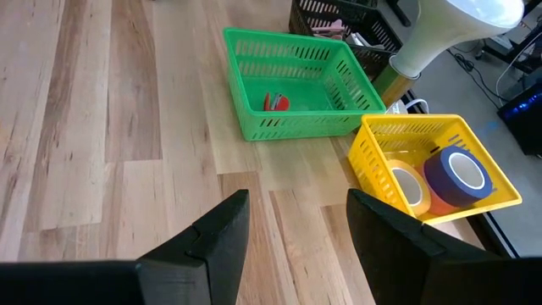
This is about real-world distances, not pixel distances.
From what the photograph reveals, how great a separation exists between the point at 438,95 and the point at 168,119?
255.2 centimetres

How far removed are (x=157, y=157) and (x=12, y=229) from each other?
0.331 ft

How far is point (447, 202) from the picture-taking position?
276mm

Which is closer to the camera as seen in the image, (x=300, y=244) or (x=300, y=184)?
(x=300, y=244)

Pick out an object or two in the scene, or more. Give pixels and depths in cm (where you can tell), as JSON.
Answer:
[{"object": "purple tape roll", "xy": [458, 176], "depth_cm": 27.4}, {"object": "green basket", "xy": [291, 80], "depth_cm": 34.0}, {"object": "yellow basket", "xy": [378, 164], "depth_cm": 25.0}, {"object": "yellowish tape roll", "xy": [406, 188]}]

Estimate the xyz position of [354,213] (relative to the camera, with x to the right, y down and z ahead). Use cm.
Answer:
(2.7, 2.1, 9.7)

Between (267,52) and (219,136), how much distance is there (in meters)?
0.112

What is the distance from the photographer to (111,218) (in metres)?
0.198

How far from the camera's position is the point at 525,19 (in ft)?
9.910

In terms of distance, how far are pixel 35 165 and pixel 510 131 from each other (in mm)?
3108

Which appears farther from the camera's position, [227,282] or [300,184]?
[300,184]

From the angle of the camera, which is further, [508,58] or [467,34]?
[508,58]

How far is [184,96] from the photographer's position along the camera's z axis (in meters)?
0.280

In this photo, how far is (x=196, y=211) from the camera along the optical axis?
22.1 cm

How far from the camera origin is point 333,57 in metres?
0.334

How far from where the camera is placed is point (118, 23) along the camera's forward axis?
30.6cm

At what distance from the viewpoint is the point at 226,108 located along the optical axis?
0.290 meters

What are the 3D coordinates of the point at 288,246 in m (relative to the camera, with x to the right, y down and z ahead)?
(0.009, 0.078, 0.230)
